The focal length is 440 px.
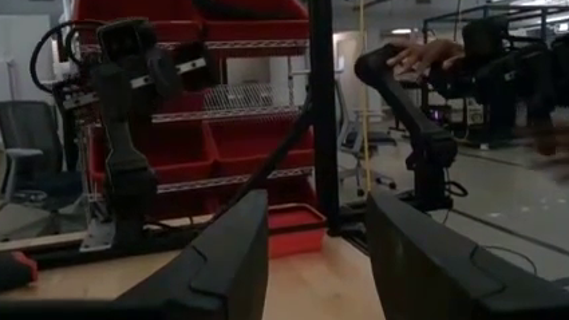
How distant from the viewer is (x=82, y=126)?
0.506 metres

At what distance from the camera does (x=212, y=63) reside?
1.767 feet

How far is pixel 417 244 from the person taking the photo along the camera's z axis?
3.06 inches

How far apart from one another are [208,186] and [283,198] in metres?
0.416

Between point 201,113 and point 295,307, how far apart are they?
5.319 feet

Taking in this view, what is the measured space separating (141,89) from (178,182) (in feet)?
5.209

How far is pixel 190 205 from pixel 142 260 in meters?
1.419

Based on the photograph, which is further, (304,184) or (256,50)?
(304,184)

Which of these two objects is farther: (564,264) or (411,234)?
(564,264)

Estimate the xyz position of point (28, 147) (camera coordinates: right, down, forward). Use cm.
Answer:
(-181.2, -8.6, 303.2)

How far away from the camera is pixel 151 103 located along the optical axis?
20.66 inches

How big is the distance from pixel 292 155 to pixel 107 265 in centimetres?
159.8

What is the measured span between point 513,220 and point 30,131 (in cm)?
352.0

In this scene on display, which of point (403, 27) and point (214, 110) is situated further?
point (403, 27)

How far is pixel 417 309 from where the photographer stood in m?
0.079

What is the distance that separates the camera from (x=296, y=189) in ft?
7.647

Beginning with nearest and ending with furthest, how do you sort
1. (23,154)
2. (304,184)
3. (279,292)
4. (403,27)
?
(279,292), (304,184), (23,154), (403,27)

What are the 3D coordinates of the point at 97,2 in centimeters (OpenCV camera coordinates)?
(-82.8, -69.8, 186.0)

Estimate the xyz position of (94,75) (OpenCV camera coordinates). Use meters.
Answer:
(-0.216, -0.096, 0.483)

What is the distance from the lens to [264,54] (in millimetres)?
2116

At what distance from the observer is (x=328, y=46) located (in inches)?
30.20

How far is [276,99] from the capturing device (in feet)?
7.789

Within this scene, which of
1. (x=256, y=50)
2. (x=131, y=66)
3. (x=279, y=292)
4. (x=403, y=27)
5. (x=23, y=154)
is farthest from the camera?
(x=403, y=27)
